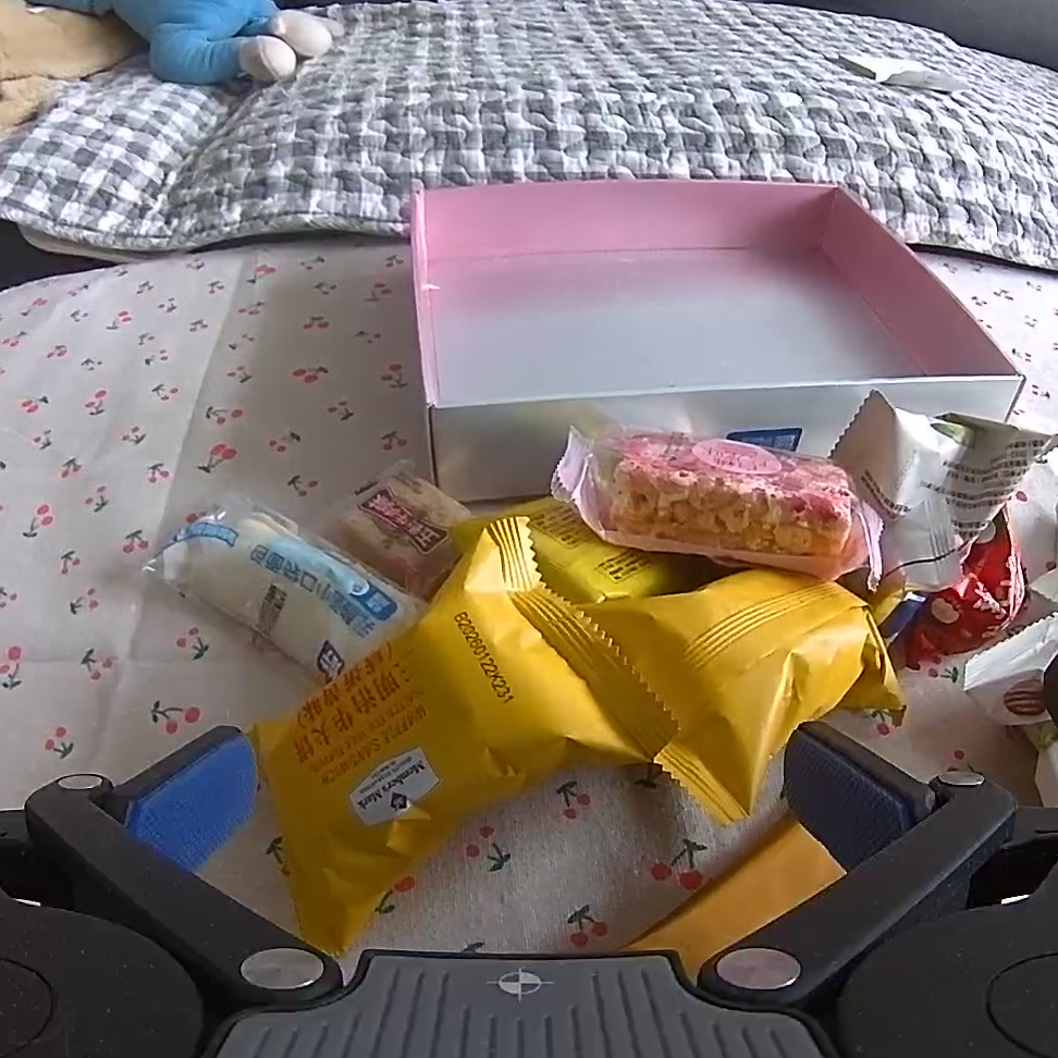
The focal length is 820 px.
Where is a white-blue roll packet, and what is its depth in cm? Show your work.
Location: (278, 590)
Endpoints: (257, 635), (316, 536)
Size in the image = √((316 - 257)² + (635 - 536)²) = 115 px
Real size ≈ 4.0 cm
Depth = focal length · real size / size in the image = 820 · 4.0 / 115 = 28.5 cm
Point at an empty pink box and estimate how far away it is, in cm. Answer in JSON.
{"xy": [697, 318], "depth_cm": 39.8}
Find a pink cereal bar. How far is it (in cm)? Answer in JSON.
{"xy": [724, 497], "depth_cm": 22.5}
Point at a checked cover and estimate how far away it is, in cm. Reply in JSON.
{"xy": [631, 100], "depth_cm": 47.5}
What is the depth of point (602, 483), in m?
0.23
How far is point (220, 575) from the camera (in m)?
0.27
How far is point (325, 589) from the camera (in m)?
0.26
